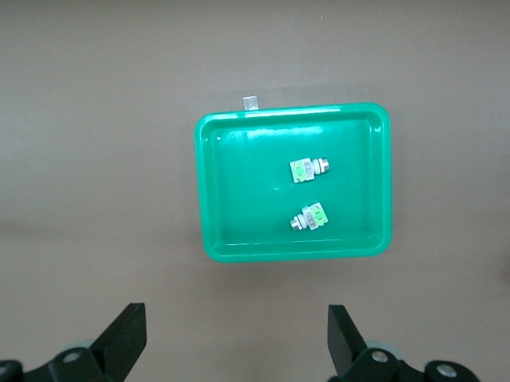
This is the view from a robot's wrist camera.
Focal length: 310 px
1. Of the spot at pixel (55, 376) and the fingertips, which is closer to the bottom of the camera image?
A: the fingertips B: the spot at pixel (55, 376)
B
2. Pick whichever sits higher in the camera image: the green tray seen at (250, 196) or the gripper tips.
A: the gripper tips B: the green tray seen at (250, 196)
B
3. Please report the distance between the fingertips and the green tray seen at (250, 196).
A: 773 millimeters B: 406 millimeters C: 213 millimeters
B
